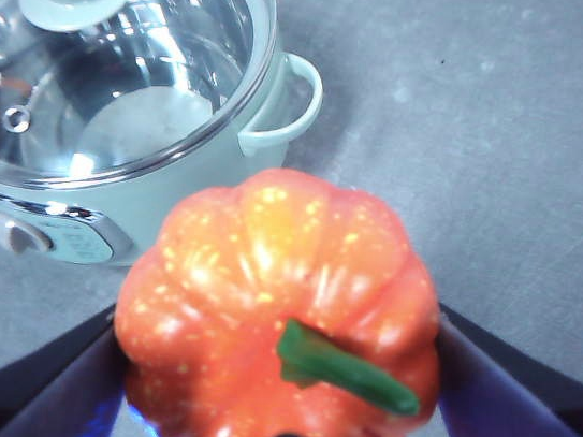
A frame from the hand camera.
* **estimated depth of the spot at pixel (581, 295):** 37 centimetres.
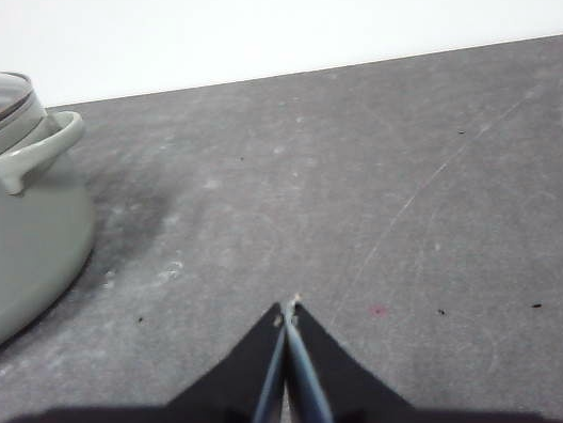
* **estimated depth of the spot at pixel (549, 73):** 56 centimetres.
